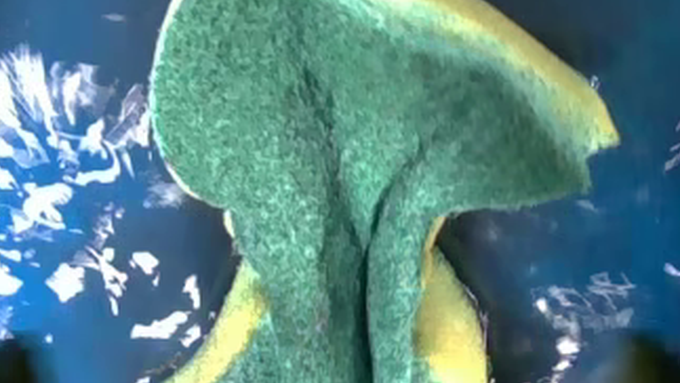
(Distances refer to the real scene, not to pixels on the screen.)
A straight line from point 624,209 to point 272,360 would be 71mm long.
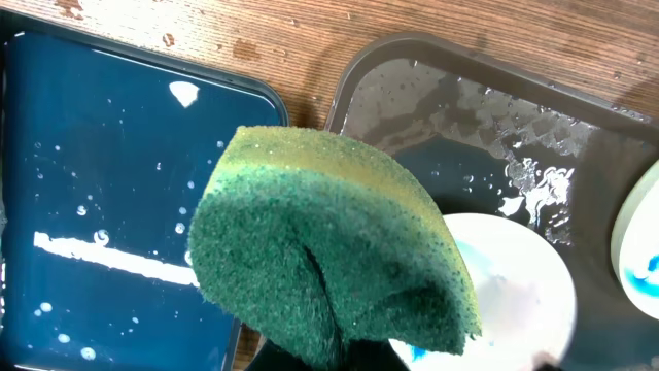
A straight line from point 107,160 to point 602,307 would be 406mm long.
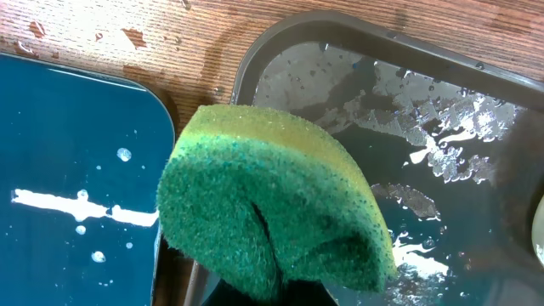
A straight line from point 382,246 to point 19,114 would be 196mm long.
